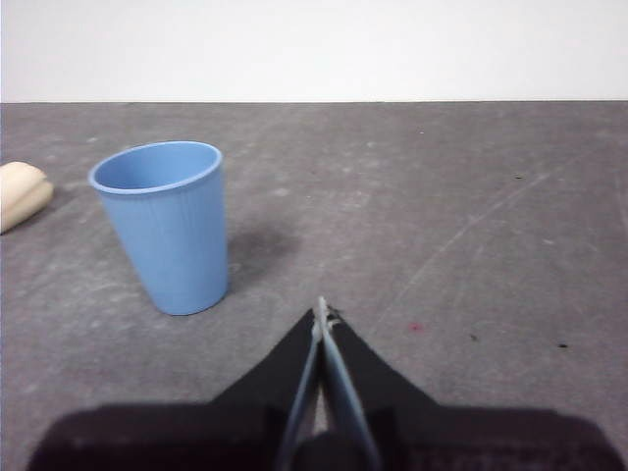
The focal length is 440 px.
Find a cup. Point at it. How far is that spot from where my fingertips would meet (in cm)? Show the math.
Where the fingertips would meet: pixel (321, 319), depth: about 13.4 cm
Cup: pixel (169, 224), depth: about 26.0 cm
Forward = object depth - fingertip depth = 26.0 - 13.4 = 12.6 cm
Right of the fingertips: about -8.9 cm
Down from the fingertips: about -3.2 cm
Distance = sqrt(forward^2 + right^2 + down^2) = sqrt(12.6^2 + (-8.9)^2 + (-3.2)^2) = 15.8 cm
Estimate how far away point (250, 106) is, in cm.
76.7
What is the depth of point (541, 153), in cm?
52.4
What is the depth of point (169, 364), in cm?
28.6
